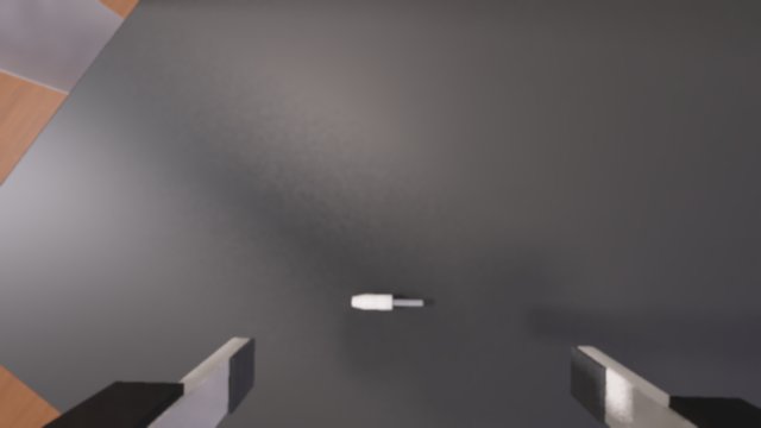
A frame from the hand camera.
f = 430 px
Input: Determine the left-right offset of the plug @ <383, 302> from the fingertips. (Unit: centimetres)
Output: left 1 cm
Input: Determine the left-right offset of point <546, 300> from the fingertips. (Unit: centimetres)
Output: right 8 cm
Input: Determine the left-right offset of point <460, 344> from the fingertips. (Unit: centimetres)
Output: right 3 cm
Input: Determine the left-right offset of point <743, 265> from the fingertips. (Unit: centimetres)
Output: right 19 cm
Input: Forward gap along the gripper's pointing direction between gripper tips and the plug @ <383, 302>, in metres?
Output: 0.09 m
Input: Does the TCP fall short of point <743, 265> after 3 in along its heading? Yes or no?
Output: yes
